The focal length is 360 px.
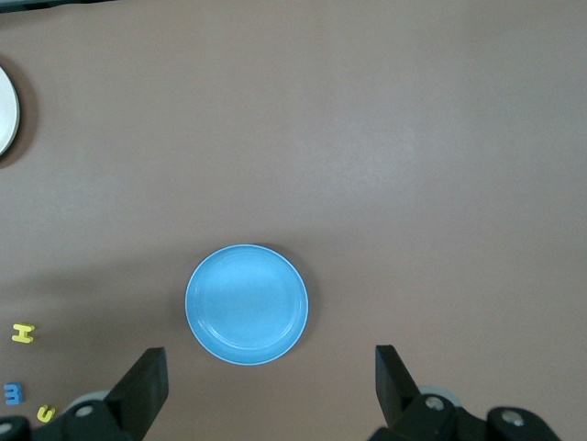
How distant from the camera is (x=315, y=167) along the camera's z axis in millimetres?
571

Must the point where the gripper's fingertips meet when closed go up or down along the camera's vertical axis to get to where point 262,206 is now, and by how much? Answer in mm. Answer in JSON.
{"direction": "up", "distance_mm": 85}

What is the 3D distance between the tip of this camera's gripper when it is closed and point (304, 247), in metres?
0.417

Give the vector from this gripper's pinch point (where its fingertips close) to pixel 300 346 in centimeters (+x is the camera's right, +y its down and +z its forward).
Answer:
(1.9, 14.8, 42.8)

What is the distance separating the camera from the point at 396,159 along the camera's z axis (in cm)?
56.3

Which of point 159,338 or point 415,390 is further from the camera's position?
point 159,338

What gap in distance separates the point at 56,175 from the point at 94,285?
0.196 m

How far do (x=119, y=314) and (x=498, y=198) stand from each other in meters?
0.654

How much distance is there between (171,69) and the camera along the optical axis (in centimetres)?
57.0

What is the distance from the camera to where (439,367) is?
58.3cm

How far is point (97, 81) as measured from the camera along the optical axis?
1.894 feet

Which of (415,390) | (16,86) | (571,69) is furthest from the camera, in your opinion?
(16,86)

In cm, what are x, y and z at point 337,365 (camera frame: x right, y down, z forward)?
(7.1, 23.9, 59.1)

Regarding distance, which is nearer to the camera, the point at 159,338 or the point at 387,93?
the point at 387,93

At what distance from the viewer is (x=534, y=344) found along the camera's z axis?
1.876ft

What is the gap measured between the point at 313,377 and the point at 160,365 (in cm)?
50.2

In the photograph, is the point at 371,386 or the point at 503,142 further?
the point at 371,386

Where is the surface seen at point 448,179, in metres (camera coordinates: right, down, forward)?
(0.242, -0.067, 0.561)

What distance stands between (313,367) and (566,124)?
557 millimetres

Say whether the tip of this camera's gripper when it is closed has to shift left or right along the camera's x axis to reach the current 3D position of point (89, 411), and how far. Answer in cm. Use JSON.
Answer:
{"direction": "left", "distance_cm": 4.9}

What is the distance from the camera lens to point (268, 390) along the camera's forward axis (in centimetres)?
60.0

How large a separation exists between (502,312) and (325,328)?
0.288 metres

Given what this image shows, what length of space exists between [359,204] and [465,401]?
372 millimetres

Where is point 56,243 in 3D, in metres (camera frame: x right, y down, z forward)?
(-0.408, 0.037, 0.600)

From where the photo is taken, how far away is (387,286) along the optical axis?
577 millimetres

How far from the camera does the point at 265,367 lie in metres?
0.597

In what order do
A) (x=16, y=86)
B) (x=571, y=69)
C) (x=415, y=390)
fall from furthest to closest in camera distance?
(x=16, y=86) > (x=571, y=69) > (x=415, y=390)
